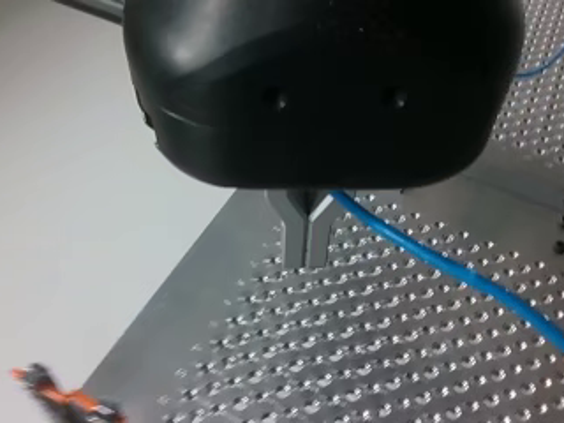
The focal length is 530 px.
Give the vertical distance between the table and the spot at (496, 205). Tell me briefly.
Its height is 0.000 metres.
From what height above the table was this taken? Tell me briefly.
The camera is at 0.327 metres.
